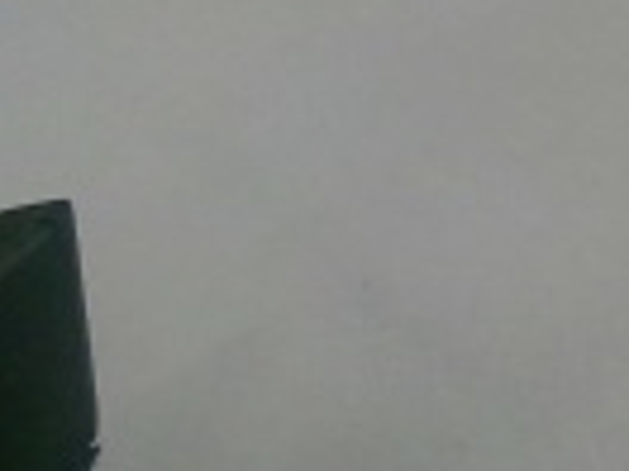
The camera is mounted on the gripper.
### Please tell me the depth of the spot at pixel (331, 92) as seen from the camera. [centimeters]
24.4 centimeters

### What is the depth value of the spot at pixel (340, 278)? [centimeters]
20.5 centimeters

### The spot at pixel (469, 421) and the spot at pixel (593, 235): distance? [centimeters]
5.5 centimeters

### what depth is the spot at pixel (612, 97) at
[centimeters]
24.7 centimeters

